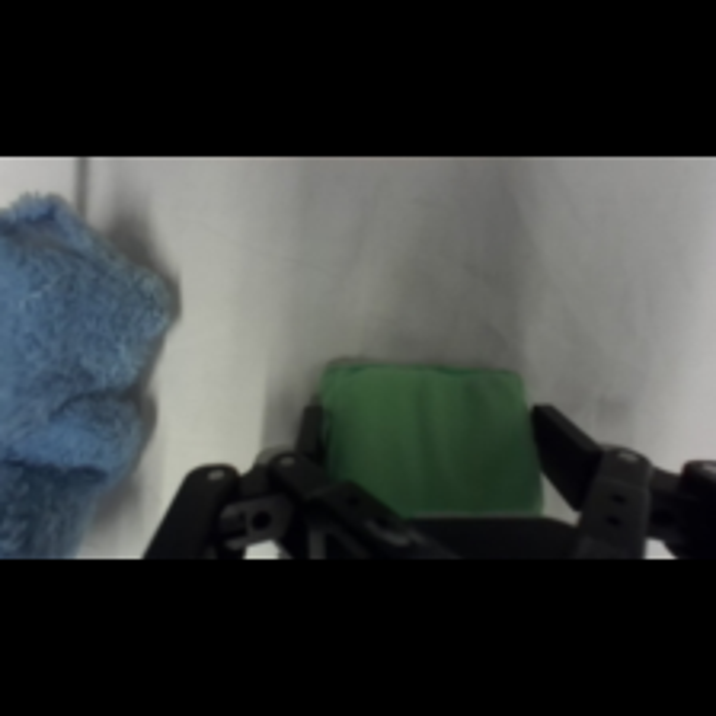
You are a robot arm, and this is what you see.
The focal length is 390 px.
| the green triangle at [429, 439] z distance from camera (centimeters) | 12.7 |
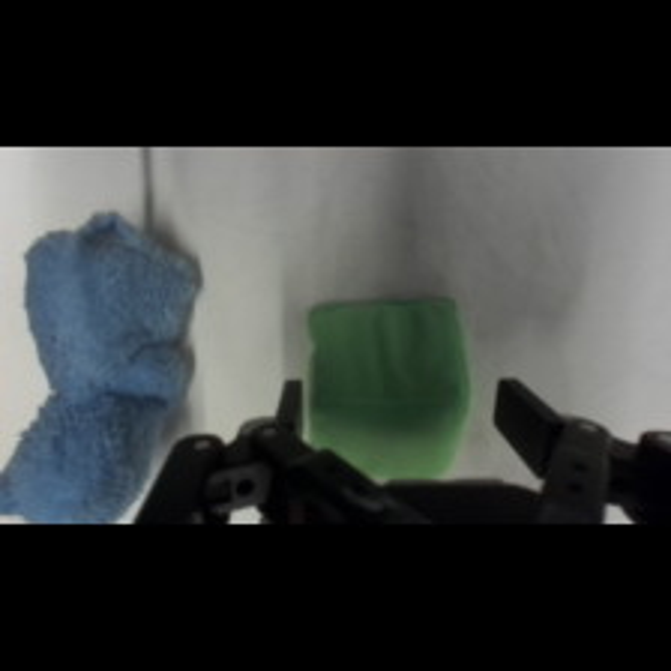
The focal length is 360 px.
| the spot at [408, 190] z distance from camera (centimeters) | 19.0 |
